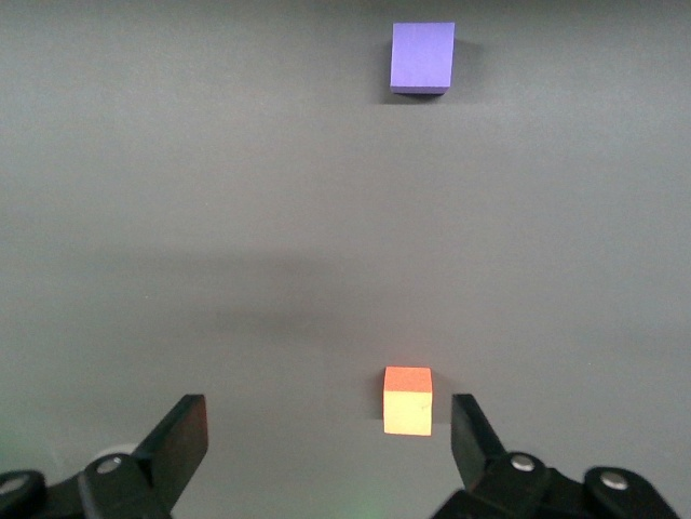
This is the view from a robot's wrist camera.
Point (434, 430) sits deeper in the scene than point (333, 121), by 9.0 centimetres.
